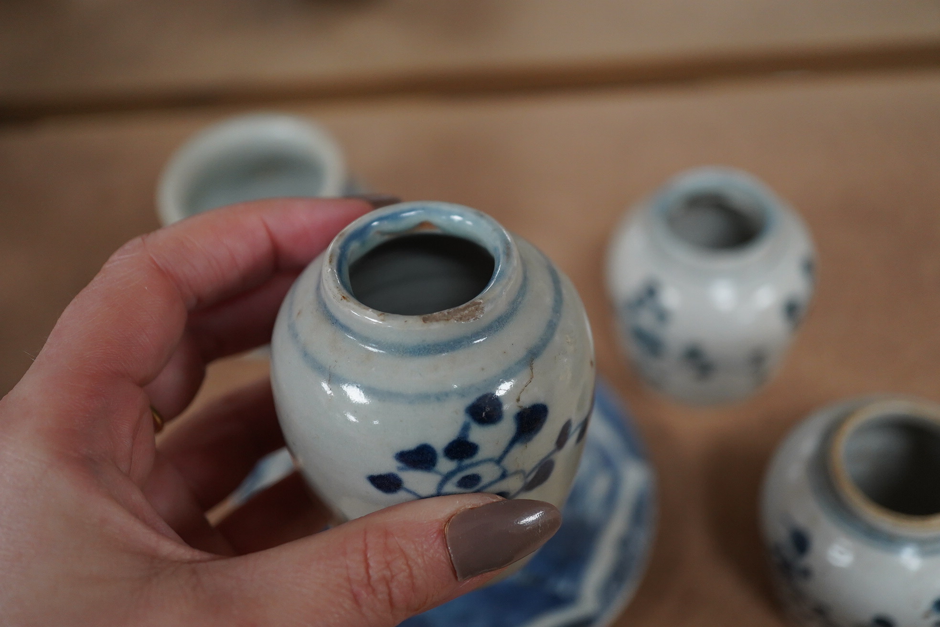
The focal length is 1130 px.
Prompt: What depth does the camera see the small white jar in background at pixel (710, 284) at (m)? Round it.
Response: 0.29

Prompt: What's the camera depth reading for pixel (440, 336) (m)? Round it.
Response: 0.18

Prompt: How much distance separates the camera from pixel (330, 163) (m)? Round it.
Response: 0.33

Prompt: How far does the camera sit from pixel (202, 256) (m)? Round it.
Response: 0.23

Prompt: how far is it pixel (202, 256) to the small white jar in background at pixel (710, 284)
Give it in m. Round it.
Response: 0.14

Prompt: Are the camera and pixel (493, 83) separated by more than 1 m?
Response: no

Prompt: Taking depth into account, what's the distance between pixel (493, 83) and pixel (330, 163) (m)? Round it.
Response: 0.12

